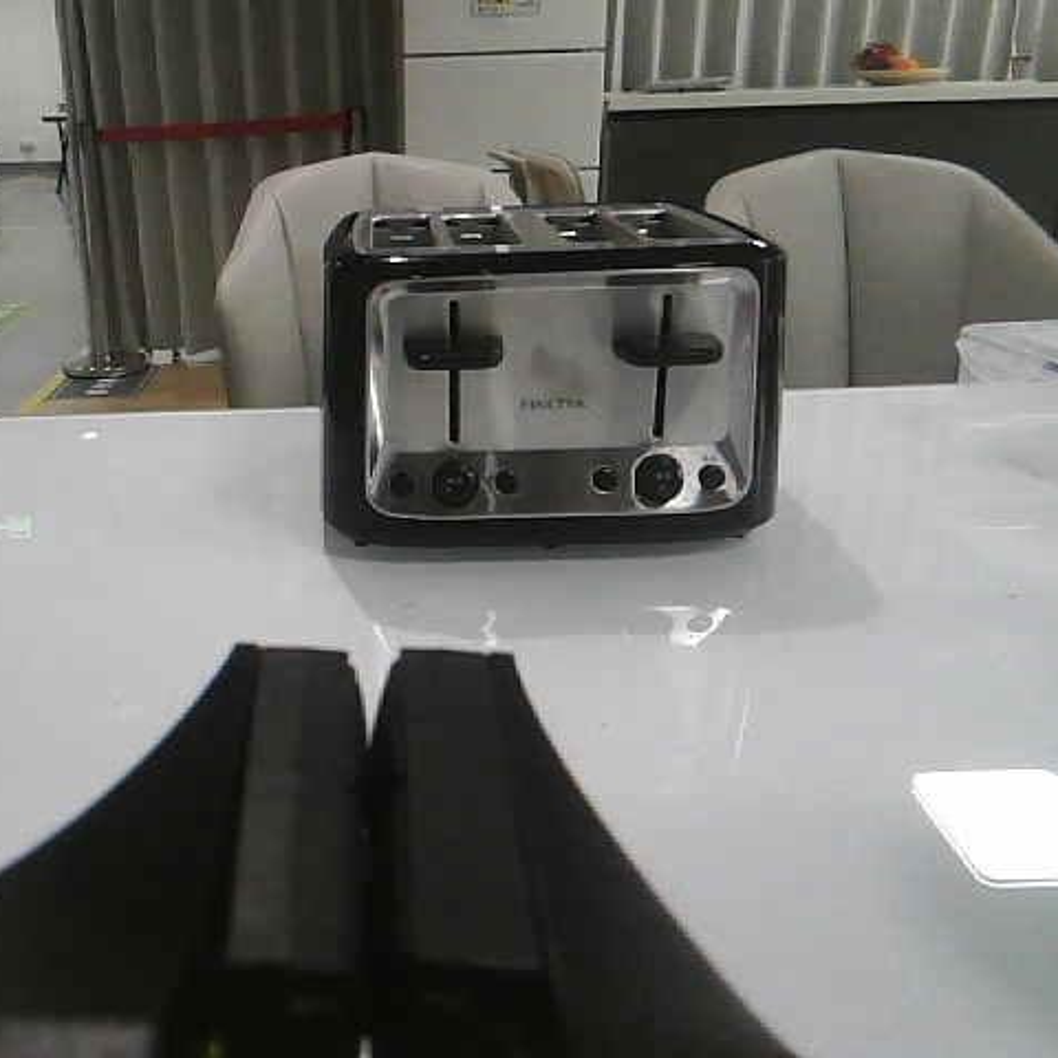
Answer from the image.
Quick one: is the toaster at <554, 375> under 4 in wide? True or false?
false
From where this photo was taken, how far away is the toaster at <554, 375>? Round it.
It's about 0.60 m away.
